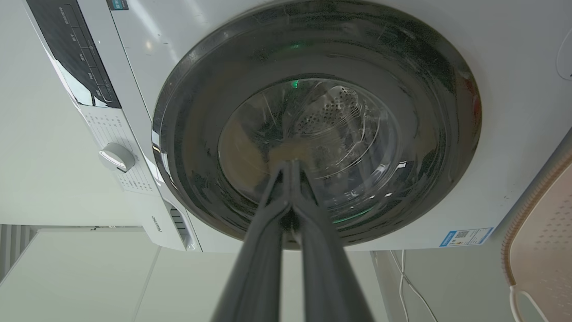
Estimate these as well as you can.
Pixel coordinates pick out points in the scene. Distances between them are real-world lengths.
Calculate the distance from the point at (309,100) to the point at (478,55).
0.239 meters
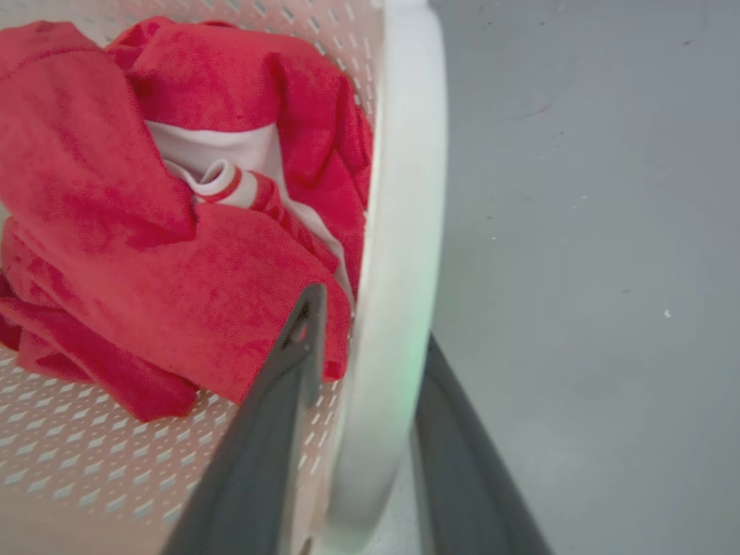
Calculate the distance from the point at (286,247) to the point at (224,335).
0.044 meters
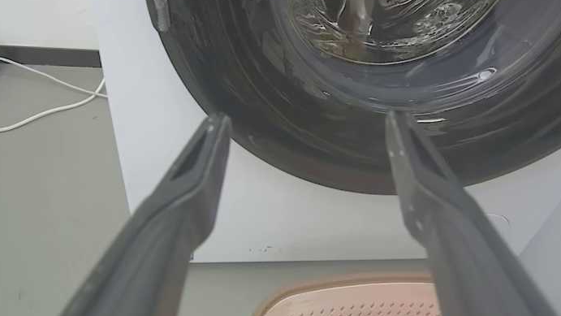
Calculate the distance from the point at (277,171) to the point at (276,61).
0.164 meters
